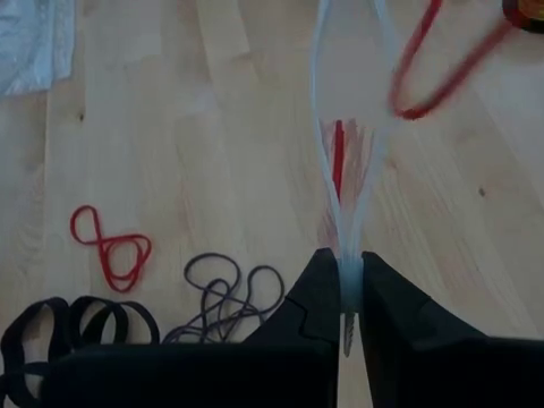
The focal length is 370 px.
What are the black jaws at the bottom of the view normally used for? Gripping and holding objects
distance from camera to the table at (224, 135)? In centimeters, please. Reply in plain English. Measured from the camera, the table at (224, 135) is 32.8 centimeters away.
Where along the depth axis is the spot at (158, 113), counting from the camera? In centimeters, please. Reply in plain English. The depth of the spot at (158, 113) is 35.5 centimeters.
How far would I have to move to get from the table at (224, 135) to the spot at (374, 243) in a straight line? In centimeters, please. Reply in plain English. The distance from the table at (224, 135) to the spot at (374, 243) is 16.0 centimeters.
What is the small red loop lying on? A light wooden surface
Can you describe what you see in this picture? Black gripper jaws pinch a pale, translucent strand above a light wooden surface, where red and dark cords or bands lie in loops and a piece of clear plastic sits in the top left corner.
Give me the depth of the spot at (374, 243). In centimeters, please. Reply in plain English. In this image, the depth of the spot at (374, 243) is roughly 26.2 centimeters.
